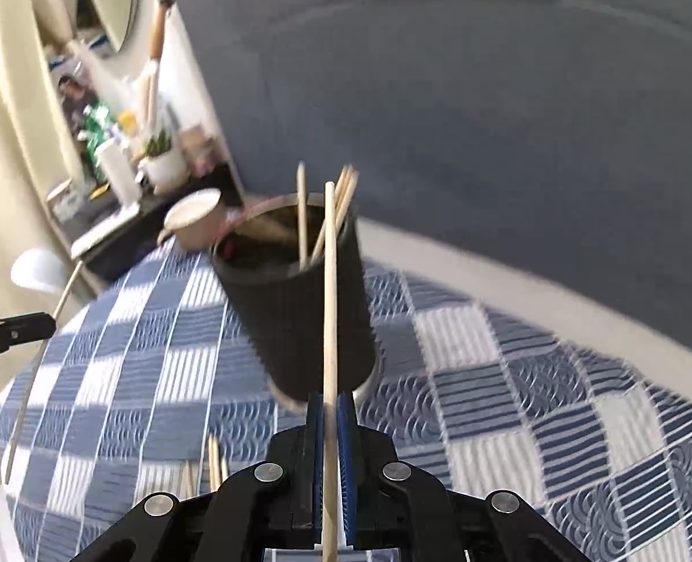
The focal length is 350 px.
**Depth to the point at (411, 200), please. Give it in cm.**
Estimated at 43.8 cm.

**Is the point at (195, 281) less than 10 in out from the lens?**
nope

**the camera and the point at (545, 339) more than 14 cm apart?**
yep

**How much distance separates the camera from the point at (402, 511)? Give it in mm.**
Approximately 64 mm.

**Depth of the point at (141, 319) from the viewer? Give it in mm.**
That's 450 mm.

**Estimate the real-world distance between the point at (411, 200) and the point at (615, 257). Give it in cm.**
roughly 25.6 cm

